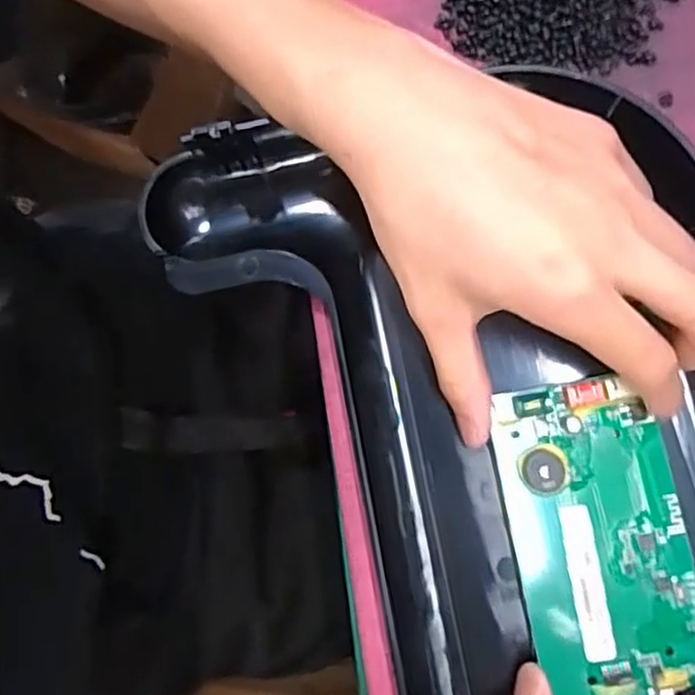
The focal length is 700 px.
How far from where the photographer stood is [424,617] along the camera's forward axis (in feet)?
0.92

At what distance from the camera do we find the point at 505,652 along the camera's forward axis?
27.6cm

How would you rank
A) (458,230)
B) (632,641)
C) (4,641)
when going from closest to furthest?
1. (458,230)
2. (632,641)
3. (4,641)

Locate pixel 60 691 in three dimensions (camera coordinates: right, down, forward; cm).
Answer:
(-14.0, 16.1, 39.1)

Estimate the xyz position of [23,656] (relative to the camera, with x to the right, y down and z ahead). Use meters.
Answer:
(-0.150, 0.137, 0.368)

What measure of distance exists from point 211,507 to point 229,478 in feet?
0.07

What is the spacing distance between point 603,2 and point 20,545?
36.1 cm

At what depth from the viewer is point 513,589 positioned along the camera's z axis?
277 mm

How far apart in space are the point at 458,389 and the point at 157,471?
26.6 centimetres

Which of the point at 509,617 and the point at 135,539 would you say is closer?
the point at 509,617

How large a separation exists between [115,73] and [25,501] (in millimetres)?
690

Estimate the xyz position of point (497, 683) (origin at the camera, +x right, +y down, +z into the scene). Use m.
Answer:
(0.054, 0.113, 0.276)

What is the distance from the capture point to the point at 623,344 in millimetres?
221

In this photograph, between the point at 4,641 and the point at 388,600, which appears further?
the point at 4,641

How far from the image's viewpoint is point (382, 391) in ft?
0.94

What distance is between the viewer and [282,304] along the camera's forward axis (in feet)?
1.72

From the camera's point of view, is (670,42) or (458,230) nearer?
(458,230)

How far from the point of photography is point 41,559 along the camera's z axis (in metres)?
0.37

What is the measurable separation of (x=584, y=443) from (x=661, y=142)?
112mm

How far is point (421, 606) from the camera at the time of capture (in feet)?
0.92

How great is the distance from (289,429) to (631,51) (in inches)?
13.52

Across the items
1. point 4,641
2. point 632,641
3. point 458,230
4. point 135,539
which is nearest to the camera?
point 458,230

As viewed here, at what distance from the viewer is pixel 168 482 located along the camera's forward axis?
466 millimetres
